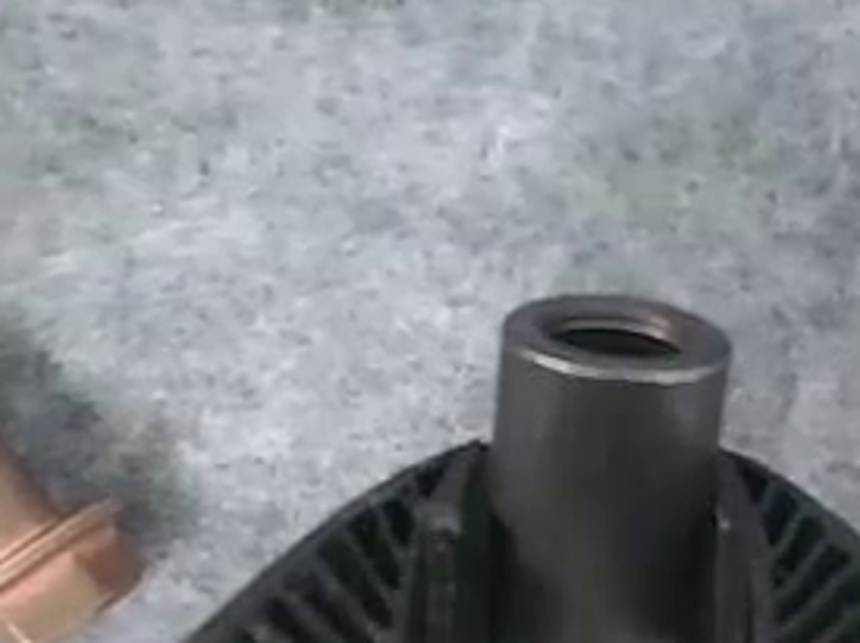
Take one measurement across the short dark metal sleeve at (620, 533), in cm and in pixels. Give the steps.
Real span ≈ 1.7 cm
Edge pixels: (497, 520), (697, 542)
Apparent span = sqrt((697 - 497)^2 + (542 - 520)^2) = 201 px
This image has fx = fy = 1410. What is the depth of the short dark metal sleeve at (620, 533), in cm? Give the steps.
Depth = focal length * real span / apparent span = 1410 * 1.7 / 201 = 11.9 cm
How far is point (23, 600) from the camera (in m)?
0.138
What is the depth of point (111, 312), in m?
0.150
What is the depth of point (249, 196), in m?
0.149
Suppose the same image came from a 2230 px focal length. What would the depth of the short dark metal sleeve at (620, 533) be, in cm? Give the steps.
Depth = focal length * real span / apparent span = 2230 * 1.7 / 201 = 18.9 cm
